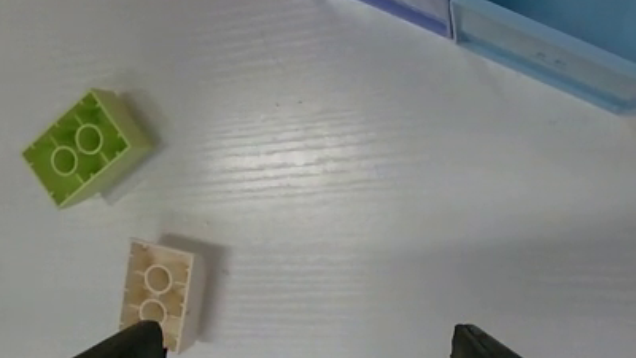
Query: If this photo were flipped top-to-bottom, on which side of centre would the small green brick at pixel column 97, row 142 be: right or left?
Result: Left.
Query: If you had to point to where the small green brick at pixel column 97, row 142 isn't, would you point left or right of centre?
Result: Right.
